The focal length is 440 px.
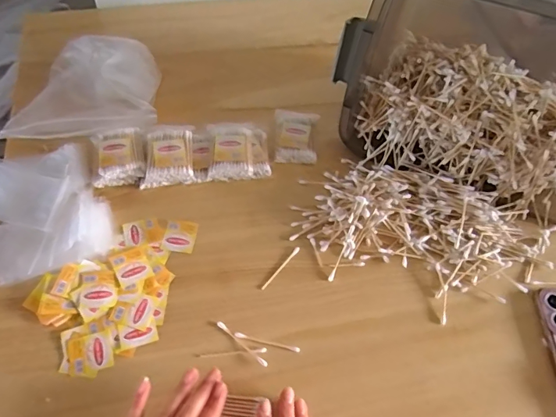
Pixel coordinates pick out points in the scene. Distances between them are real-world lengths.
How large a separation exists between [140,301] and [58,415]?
0.432 feet

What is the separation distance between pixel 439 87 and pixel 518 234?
215 millimetres

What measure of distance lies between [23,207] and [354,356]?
16.93 inches

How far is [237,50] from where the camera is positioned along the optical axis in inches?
28.37

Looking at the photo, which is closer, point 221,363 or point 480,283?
point 221,363

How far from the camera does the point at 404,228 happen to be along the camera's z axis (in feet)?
1.79

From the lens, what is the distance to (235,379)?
1.500ft

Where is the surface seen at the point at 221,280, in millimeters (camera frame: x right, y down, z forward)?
(-67, 85, 516)

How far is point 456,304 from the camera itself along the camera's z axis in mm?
515

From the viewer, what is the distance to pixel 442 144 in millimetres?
574

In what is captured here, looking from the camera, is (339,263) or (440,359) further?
(339,263)

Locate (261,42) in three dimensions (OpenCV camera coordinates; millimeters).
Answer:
(-29, -284, 746)

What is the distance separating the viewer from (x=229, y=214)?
1.848 feet

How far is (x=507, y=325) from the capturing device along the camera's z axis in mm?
503

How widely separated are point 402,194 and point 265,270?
0.20 meters

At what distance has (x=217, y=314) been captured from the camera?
1.618 ft

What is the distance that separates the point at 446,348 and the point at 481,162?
9.41 inches

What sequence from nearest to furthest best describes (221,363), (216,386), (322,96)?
(216,386) → (221,363) → (322,96)

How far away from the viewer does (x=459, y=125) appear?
0.54 metres

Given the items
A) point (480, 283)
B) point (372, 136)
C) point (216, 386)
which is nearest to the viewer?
point (216, 386)

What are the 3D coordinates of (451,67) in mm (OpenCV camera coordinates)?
(225, -182, 564)

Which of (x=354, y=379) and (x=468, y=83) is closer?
(x=354, y=379)

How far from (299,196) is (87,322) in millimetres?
291
